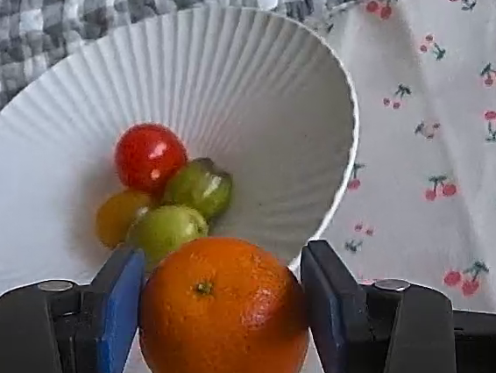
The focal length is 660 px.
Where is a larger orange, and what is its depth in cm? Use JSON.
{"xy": [220, 306], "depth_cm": 11.9}
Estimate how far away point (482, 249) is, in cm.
23.9
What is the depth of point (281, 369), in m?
0.119
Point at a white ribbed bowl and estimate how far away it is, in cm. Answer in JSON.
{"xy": [254, 92], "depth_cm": 32.3}
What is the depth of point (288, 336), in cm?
11.9
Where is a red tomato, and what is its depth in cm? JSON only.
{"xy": [152, 152], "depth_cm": 30.2}
